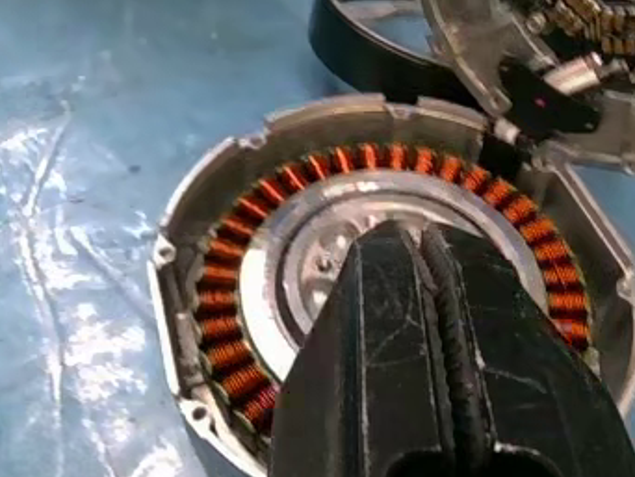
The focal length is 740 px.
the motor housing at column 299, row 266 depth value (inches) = 5.7
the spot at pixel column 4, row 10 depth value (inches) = 9.5
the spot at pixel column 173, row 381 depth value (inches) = 5.0
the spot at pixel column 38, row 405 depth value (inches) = 6.3
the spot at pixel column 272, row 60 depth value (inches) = 9.0
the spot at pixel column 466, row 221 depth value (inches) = 6.0
